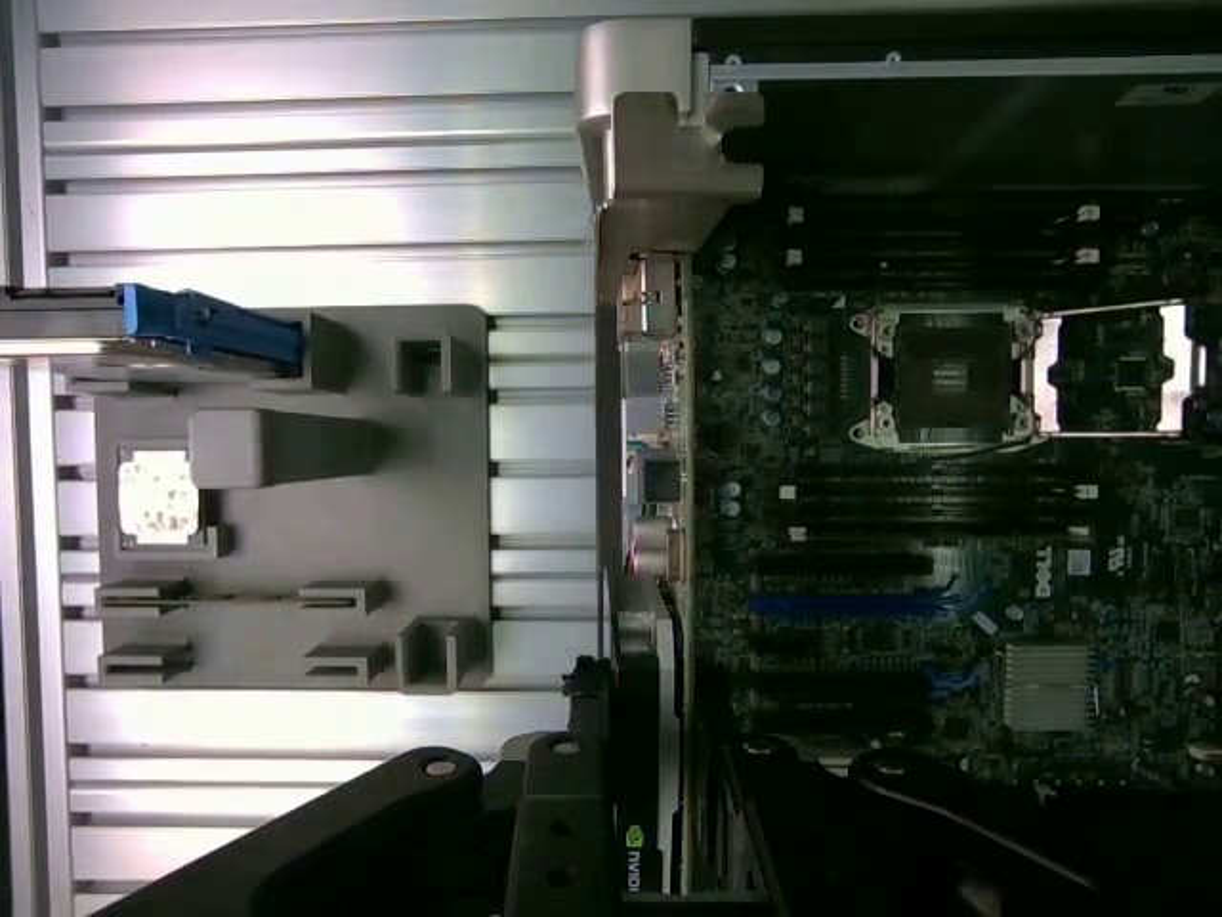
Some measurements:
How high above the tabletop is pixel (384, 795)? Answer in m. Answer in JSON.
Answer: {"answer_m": 0.317}
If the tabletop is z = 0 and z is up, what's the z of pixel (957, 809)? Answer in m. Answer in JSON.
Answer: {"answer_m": 0.314}
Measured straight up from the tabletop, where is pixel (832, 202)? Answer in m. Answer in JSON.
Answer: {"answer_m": 0.018}
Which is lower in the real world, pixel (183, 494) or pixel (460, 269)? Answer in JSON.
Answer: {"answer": "pixel (460, 269)"}
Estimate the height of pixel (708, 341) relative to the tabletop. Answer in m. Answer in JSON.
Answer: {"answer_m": 0.015}
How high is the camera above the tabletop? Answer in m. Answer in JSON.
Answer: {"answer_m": 0.405}
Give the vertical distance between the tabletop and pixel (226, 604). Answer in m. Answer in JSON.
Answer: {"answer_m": 0.025}
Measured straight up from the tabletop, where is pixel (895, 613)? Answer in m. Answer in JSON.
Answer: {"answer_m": 0.016}
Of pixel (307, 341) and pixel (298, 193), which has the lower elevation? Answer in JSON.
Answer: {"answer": "pixel (298, 193)"}
